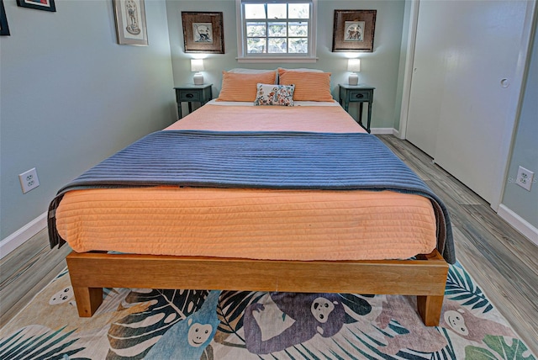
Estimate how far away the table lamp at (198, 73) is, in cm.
430.9
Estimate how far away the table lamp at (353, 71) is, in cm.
426.2
